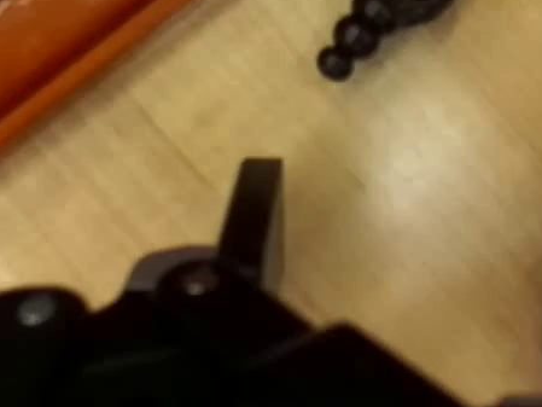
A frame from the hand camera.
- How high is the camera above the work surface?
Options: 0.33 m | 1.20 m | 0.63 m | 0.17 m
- 0.17 m
